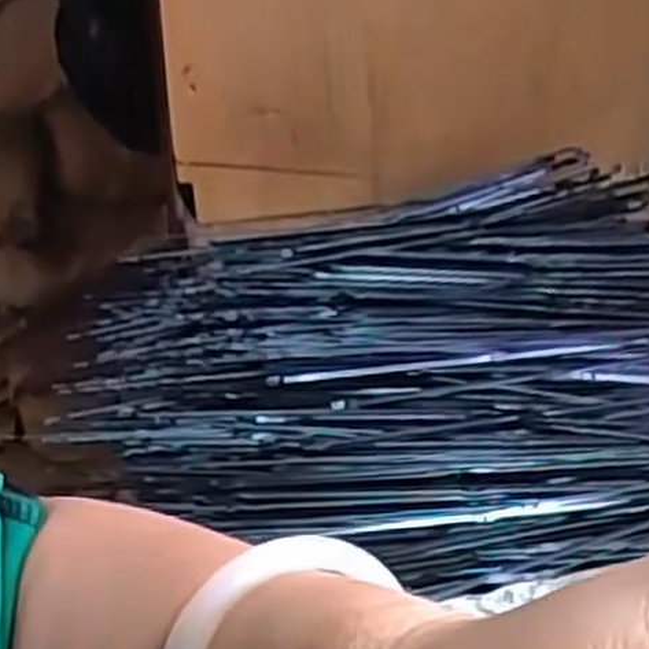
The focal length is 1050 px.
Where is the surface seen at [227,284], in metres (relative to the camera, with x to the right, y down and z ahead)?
(-0.053, -0.021, 0.589)

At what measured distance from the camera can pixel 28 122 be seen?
1218 millimetres

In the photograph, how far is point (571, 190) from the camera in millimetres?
686

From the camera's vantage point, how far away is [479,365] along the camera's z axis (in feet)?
1.836

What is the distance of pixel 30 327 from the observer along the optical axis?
1237 mm

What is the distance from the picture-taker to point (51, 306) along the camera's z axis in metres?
1.200

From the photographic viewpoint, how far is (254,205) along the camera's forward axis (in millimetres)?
750

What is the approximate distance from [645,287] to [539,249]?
6.6 cm

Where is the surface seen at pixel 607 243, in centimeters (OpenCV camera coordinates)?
(17.2, -4.8, 63.3)

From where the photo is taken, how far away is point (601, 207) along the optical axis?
0.667 m

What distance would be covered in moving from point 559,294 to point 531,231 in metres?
0.053

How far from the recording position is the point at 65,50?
785 millimetres

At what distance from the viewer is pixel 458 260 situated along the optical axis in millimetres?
607

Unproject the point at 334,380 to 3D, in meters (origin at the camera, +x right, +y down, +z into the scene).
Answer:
(0.006, 0.030, 0.538)

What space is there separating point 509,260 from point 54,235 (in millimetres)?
740

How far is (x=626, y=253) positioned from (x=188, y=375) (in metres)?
0.271

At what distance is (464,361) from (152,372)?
0.540 feet
